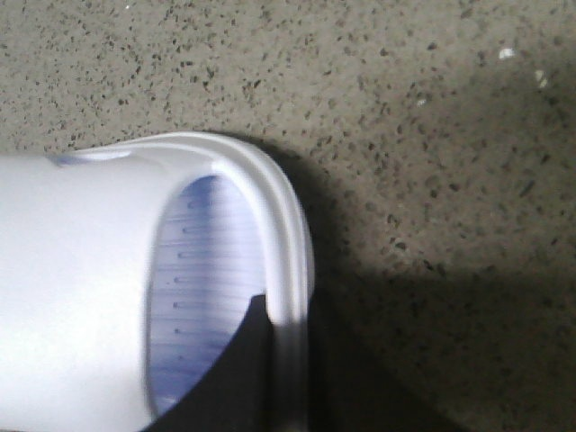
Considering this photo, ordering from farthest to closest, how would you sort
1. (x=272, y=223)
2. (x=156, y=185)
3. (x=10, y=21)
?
(x=10, y=21)
(x=156, y=185)
(x=272, y=223)

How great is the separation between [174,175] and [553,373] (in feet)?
0.378

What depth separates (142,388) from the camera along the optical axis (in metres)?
0.124

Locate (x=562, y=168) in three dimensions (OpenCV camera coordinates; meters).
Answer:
(0.068, -0.009, 0.111)

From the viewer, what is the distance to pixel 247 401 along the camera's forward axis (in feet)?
0.226

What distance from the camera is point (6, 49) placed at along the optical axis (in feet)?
0.764

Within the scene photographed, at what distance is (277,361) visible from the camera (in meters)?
0.082

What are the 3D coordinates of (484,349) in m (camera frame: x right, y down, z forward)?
(0.050, 0.037, 0.116)

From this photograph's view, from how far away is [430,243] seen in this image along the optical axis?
0.125 meters

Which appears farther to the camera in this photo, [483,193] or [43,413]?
[43,413]

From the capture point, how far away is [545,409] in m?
0.108

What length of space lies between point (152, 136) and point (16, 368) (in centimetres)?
9.1

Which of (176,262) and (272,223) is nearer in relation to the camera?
(272,223)

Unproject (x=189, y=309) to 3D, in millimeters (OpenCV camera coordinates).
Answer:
(-33, 33, 143)

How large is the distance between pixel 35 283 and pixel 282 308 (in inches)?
3.50

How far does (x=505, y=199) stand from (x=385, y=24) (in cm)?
6.4

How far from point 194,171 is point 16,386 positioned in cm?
9.0

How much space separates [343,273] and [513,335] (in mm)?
48

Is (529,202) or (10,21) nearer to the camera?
(529,202)

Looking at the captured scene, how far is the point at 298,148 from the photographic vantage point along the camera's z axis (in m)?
0.147

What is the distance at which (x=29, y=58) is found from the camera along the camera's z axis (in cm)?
22.2

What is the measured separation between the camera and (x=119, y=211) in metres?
0.136

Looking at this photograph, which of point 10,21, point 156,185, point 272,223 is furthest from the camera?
point 10,21
